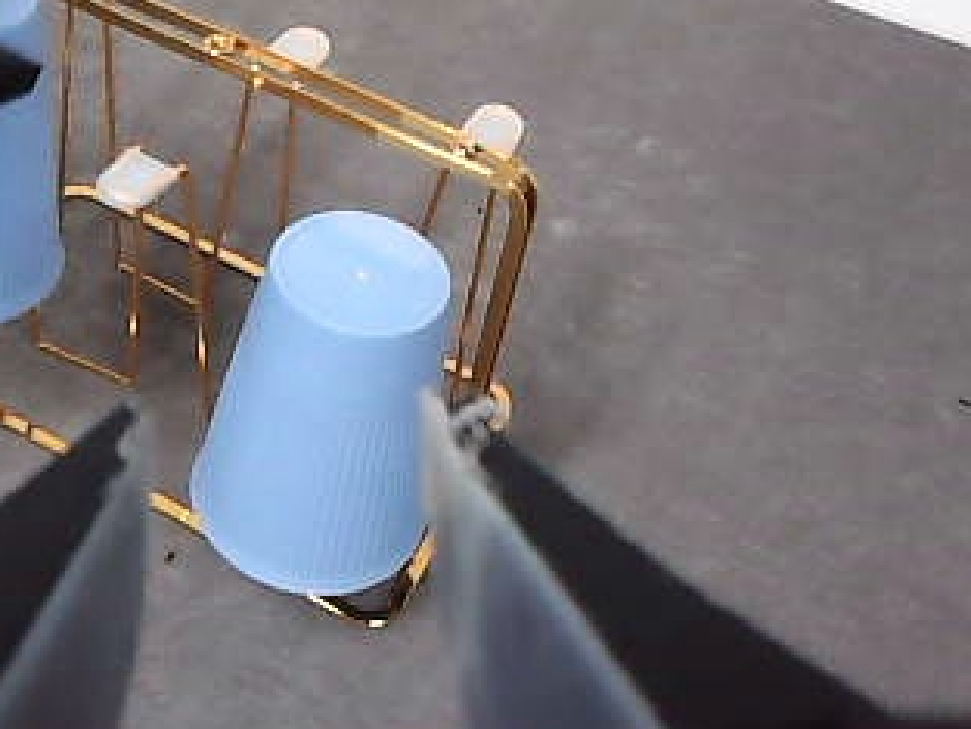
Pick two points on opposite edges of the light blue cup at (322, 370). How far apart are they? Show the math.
True size ≈ 12.5 cm
Endpoints: (296, 591), (341, 212)
Size in the image = √((341 - 296)² + (591 - 212)²) = 382 px
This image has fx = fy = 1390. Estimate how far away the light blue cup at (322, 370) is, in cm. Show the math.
Depth = focal length × true size / size in the image = 1390 × 12.5 / 382 = 45.5 cm
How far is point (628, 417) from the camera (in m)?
0.570
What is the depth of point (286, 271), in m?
0.411
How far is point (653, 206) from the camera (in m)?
0.665
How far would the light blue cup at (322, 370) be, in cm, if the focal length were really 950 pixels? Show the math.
Depth = focal length × true size / size in the image = 950 × 12.5 / 382 = 31.1 cm
